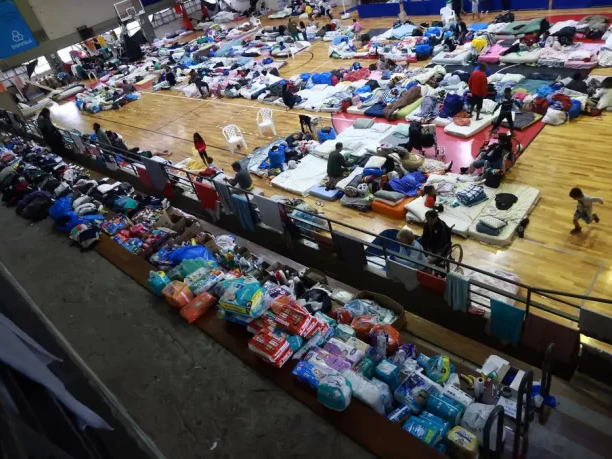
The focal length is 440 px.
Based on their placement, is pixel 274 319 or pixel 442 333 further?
pixel 442 333

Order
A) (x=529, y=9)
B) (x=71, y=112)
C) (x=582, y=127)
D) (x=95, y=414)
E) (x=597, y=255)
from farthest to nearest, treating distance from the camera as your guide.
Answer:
1. (x=71, y=112)
2. (x=529, y=9)
3. (x=582, y=127)
4. (x=597, y=255)
5. (x=95, y=414)

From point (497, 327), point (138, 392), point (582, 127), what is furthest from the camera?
point (582, 127)

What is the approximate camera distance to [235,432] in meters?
4.18

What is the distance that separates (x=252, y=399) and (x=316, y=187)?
6.64 meters

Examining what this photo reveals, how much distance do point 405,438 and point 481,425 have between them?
993mm

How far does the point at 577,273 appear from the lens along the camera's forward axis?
6.65 m

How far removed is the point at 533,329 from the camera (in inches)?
205

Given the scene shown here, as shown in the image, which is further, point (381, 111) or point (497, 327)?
point (381, 111)

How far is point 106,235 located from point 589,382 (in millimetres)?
7790

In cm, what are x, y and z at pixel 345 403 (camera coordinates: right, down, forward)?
(38, 166, 415)

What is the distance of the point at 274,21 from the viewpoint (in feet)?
86.7

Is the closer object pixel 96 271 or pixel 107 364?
pixel 107 364

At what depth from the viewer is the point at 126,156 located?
1138cm

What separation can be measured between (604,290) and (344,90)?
10.6 m

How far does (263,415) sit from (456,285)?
301 centimetres

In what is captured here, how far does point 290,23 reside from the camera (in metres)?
21.1

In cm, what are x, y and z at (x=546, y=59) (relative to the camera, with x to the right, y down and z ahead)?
(719, -508, 1265)

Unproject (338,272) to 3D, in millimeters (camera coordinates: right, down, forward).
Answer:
(576, 751, 7597)

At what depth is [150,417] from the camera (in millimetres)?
4445

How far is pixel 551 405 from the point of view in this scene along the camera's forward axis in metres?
4.89

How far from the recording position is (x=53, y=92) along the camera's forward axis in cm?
2386

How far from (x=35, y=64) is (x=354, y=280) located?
26.4m
